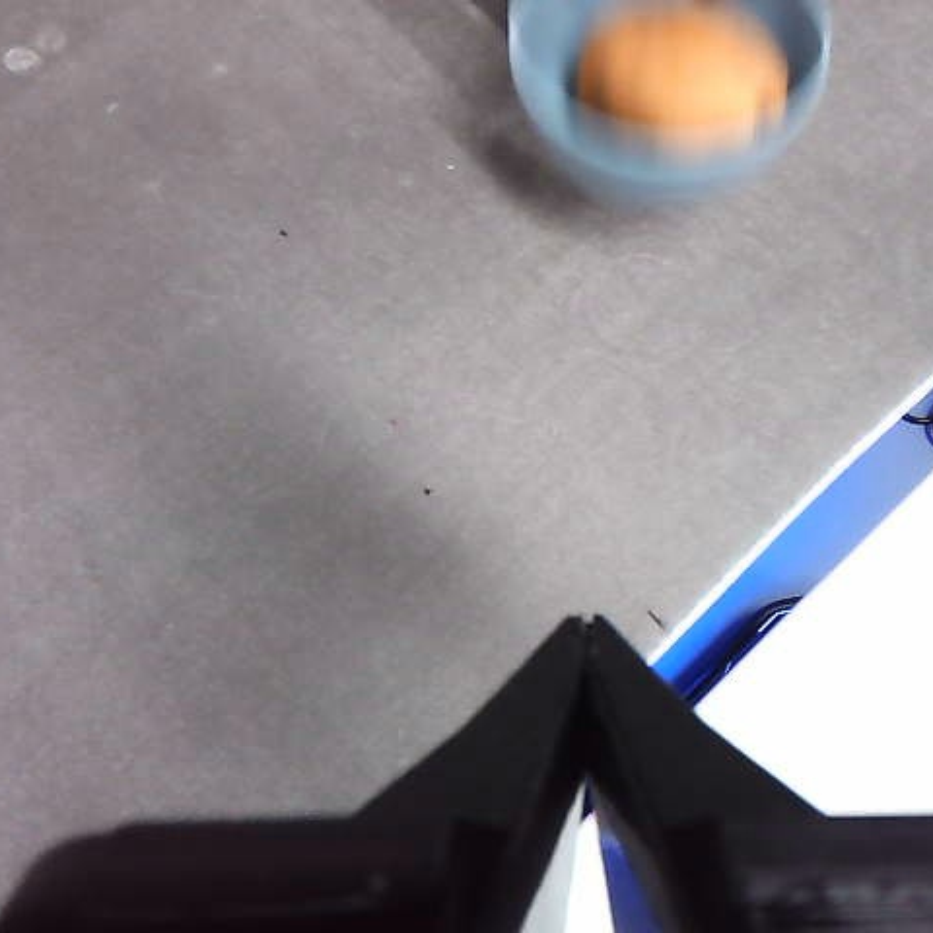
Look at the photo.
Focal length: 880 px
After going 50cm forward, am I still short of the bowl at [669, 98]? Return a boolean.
False
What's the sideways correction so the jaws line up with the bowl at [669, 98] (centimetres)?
It comes to 3.5cm right.
